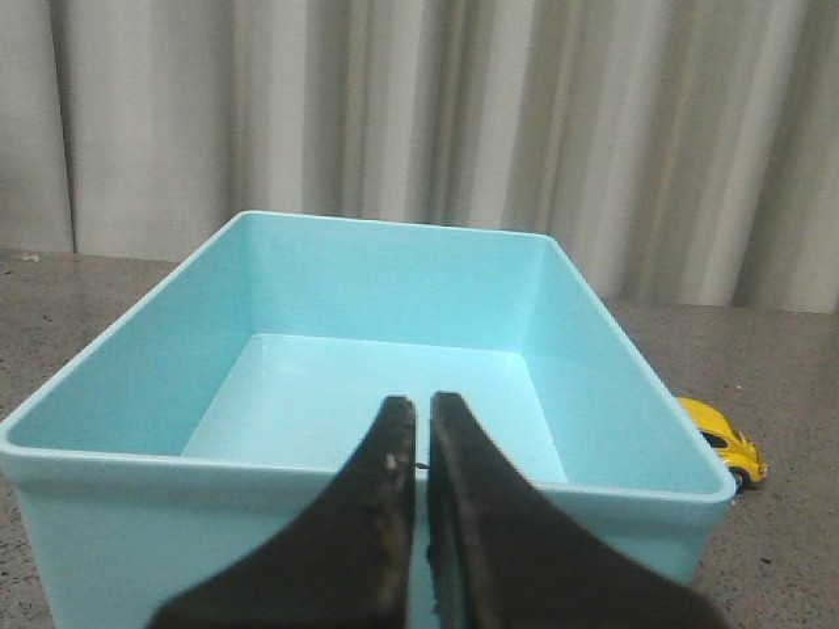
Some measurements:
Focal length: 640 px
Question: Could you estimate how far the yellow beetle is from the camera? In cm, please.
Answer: I'd say 38.7 centimetres.

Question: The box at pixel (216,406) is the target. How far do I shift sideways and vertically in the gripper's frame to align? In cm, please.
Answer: Go 12.6 centimetres to the left and 14.4 centimetres down.

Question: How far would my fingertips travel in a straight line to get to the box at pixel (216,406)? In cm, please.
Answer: Looks like 32.8 centimetres.

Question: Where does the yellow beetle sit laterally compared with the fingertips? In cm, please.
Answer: Looks like 19.2 centimetres to the right.

